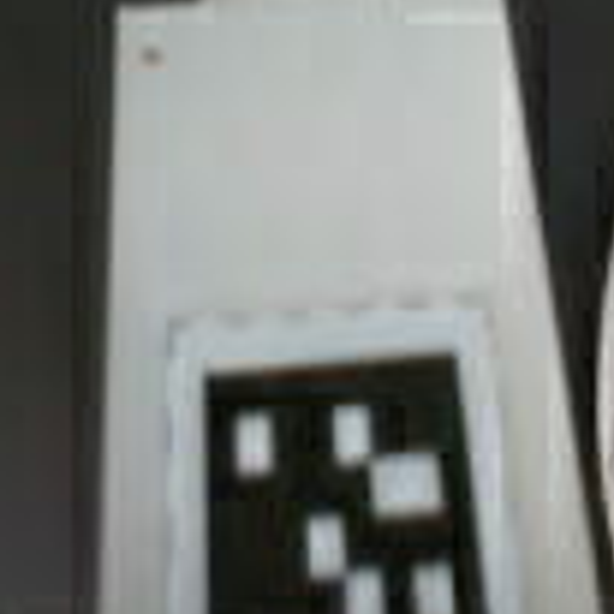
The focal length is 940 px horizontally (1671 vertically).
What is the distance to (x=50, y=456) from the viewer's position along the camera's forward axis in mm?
177

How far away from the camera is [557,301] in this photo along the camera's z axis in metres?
0.18

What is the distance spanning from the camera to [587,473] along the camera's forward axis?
0.18 m

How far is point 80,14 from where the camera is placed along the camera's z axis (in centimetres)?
17.1

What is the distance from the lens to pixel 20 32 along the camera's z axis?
170 mm

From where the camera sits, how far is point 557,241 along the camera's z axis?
0.18 meters

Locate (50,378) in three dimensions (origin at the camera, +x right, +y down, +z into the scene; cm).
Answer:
(-4.8, 0.8, 17.6)

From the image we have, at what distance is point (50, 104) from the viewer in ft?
0.56

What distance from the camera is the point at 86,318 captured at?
175 mm

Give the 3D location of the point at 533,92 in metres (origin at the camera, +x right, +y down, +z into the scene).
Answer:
(0.043, -0.023, 0.178)

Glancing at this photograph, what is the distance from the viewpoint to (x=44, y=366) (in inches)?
6.91
